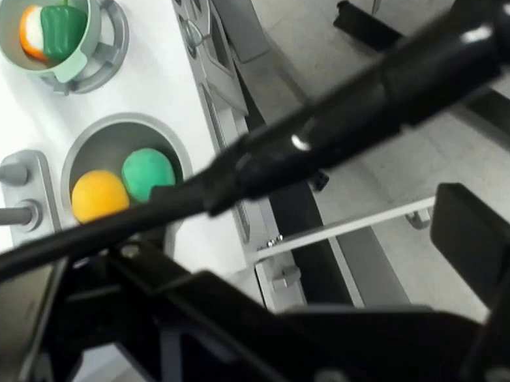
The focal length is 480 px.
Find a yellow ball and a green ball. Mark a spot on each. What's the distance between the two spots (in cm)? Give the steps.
Yellow ball: at (100, 200), depth ≈ 54.0 cm
Green ball: at (146, 167), depth ≈ 55.2 cm
Offset across the image ≈ 6.2 cm
Depth offset = 55.2 - 54.0 = 1.2 cm
Straight-line distance = √(offset across the image² + depth offset²) = √(6.2² + 1.2²) = 6.3 cm
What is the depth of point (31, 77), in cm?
59.6
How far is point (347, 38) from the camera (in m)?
1.40
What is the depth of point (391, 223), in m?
1.32
